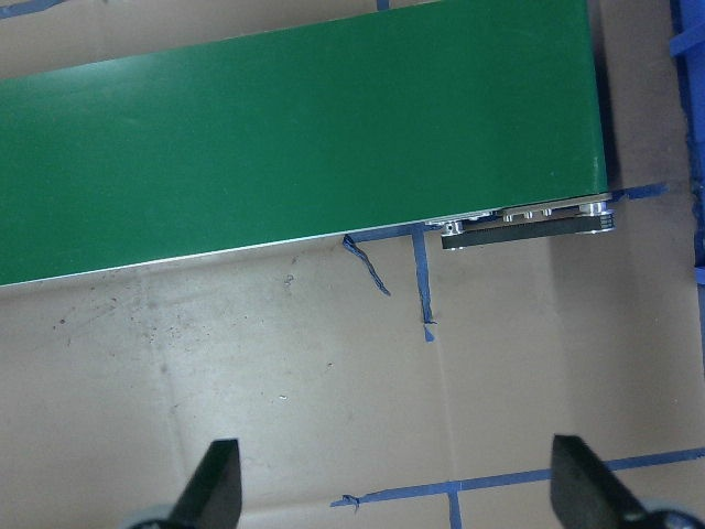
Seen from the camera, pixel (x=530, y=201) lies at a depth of 14.3 in.
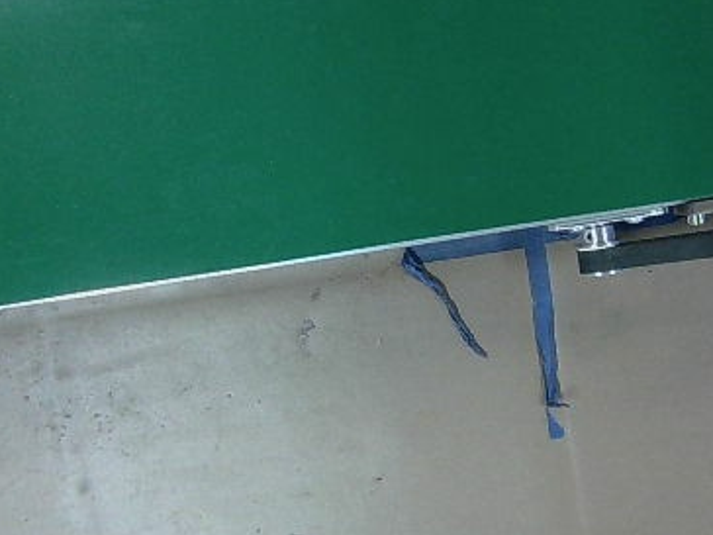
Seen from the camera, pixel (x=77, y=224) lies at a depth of 15.3 in.
